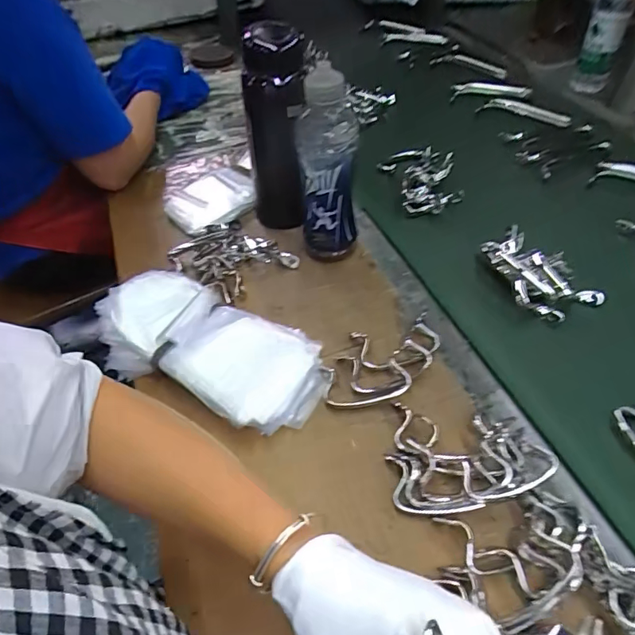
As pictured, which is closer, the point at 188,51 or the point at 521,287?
the point at 521,287

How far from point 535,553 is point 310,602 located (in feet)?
0.654

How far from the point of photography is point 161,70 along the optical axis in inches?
33.66

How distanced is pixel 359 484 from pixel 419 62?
98.0cm

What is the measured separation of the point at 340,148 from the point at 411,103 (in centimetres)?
50.4

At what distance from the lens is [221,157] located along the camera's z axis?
0.818m

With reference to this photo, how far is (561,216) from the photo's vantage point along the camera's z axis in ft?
2.183

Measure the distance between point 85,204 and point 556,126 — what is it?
0.816 m

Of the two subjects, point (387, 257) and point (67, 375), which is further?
point (387, 257)

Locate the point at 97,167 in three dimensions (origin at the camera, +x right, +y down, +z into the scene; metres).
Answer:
(-0.327, -0.223, 0.722)

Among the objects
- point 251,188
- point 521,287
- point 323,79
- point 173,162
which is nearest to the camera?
point 323,79

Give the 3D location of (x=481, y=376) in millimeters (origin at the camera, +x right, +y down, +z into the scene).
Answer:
(168, 61, 497)

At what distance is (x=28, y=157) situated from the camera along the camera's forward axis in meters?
0.707

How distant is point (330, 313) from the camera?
0.584m

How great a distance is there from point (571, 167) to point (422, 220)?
25.4 cm

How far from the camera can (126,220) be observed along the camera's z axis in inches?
30.30

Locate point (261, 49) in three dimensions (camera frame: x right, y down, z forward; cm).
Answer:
(-6.2, -29.7, 53.9)

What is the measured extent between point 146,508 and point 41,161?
23.25 inches

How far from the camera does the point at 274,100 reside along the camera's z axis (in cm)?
58.5

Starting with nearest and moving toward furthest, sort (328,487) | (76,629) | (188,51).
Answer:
(76,629)
(328,487)
(188,51)

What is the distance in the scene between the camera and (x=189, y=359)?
48.7 centimetres

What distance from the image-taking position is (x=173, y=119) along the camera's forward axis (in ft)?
3.034
